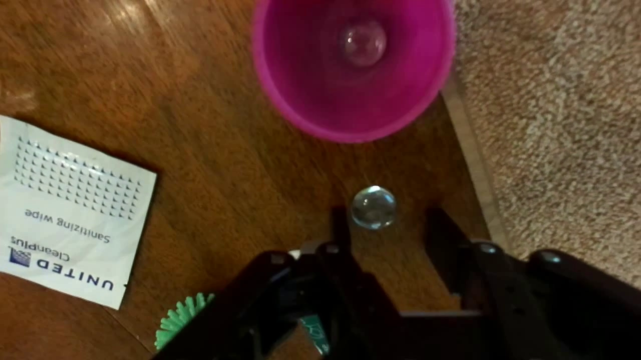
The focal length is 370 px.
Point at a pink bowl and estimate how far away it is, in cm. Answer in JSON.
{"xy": [351, 113], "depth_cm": 13.1}
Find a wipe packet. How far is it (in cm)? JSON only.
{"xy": [75, 214], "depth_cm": 16.5}
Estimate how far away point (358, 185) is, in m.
0.161
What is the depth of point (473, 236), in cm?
17.1
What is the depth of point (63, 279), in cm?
17.9
